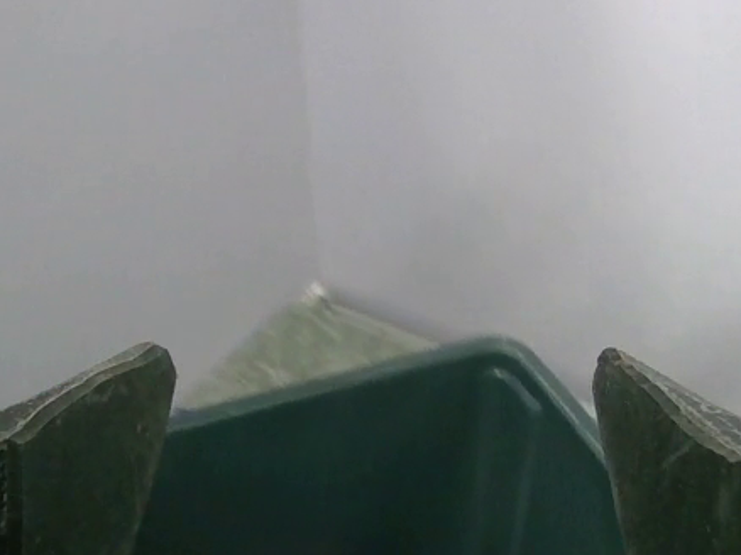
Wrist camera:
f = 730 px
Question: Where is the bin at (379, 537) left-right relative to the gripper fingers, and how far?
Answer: Left by 0.013 m.

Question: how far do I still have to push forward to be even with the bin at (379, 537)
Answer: About 0.072 m.

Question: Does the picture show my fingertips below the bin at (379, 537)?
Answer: No.

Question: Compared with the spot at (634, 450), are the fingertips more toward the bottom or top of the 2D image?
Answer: Top.

